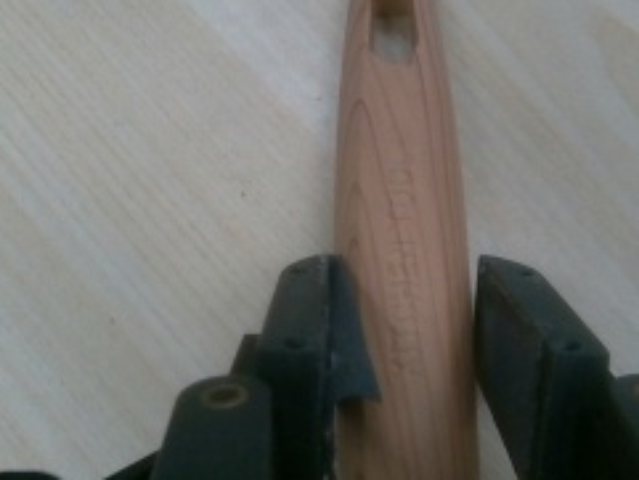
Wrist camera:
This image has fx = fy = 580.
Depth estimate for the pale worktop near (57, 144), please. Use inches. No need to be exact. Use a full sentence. The pale worktop near (57, 144) lies at roughly 5 in from the camera.
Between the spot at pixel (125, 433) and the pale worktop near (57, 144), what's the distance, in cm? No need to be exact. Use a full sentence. In the real scene, the spot at pixel (125, 433) and the pale worktop near (57, 144) are separated by 6 cm, point to point.
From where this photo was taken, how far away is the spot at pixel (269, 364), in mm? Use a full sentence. Along the camera's viewing axis, the spot at pixel (269, 364) is 72 mm out.
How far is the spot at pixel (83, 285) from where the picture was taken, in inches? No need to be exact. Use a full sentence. The spot at pixel (83, 285) is at a depth of 5 in.
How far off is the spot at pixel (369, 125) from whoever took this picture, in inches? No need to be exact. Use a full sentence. In camera coordinates, the spot at pixel (369, 125) has a depth of 4 in.
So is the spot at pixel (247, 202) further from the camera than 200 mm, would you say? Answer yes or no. no
